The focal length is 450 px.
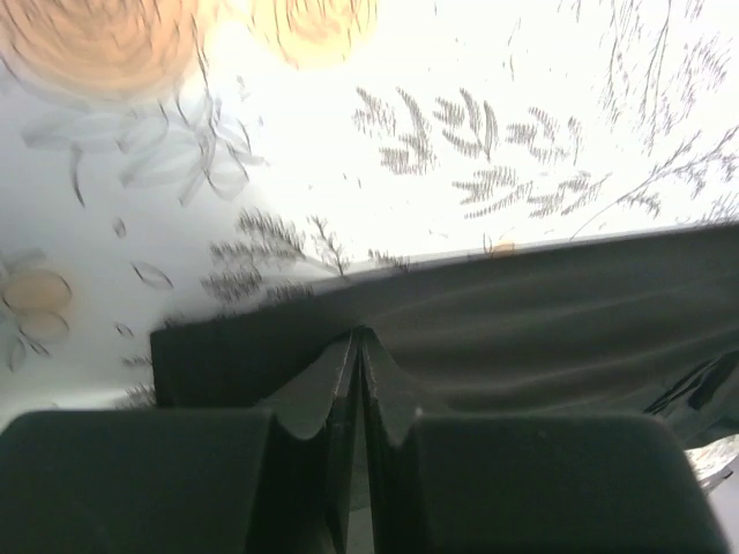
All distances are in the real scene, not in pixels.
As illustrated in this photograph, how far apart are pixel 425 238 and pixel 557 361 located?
119 millimetres

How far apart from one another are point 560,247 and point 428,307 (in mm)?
61

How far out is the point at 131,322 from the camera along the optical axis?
115 millimetres

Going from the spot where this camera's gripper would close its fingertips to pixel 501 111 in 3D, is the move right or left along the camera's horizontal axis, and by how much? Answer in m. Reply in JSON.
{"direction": "right", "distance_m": 0.041}

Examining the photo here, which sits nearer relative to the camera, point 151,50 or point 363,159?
point 151,50

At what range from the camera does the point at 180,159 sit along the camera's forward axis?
0.319 feet

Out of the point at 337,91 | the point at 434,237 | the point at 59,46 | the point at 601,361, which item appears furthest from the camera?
the point at 601,361

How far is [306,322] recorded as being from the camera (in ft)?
0.447

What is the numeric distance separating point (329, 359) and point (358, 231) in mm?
39

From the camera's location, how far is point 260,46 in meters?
0.092

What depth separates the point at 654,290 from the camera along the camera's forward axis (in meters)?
0.223

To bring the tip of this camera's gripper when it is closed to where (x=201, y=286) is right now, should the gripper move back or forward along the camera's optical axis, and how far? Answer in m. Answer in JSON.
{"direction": "back", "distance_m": 0.032}

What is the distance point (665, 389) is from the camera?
31.2 centimetres

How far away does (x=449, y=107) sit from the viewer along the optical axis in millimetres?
118

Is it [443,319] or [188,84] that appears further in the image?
[443,319]

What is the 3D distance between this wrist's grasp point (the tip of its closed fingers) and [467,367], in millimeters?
63

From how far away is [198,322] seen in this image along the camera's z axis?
12.2 centimetres

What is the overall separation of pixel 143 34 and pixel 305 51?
3.1 centimetres

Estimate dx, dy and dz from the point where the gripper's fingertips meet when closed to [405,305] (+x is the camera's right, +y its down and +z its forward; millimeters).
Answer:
(17, -10, 4)

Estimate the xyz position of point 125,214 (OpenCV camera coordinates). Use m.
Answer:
(-0.052, -0.015, 0.099)

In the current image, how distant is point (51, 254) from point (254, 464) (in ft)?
0.294

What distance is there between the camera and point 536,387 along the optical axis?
0.724 ft

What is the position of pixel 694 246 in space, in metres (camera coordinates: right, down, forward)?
(0.165, -0.017, 0.221)

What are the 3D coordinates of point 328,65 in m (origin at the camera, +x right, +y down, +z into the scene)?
(-0.007, -0.048, 0.099)

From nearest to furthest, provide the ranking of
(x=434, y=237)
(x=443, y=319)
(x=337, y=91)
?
(x=337, y=91) → (x=434, y=237) → (x=443, y=319)

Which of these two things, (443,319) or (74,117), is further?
(443,319)

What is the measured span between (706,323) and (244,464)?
1.039 ft
